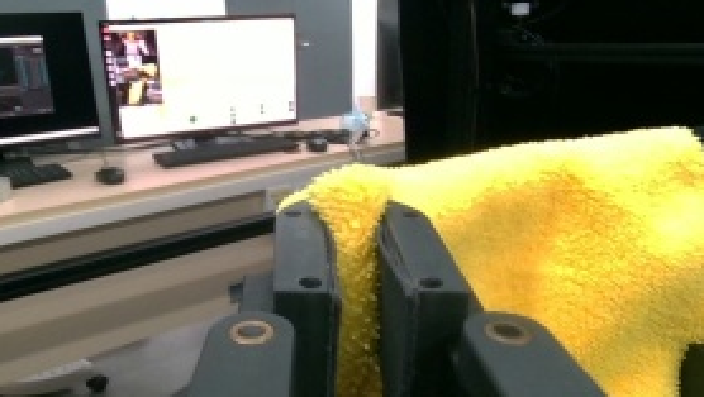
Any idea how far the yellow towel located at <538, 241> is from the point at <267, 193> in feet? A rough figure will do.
The distance is about 5 feet.

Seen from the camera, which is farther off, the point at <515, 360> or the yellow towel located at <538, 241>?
The yellow towel located at <538, 241> is deeper.

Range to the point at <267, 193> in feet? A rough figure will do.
Around 5 feet.

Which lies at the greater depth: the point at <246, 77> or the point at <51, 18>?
It would be the point at <246, 77>.

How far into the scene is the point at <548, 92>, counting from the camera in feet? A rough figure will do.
It's 5 feet away.

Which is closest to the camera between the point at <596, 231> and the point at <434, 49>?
Should be the point at <596, 231>.

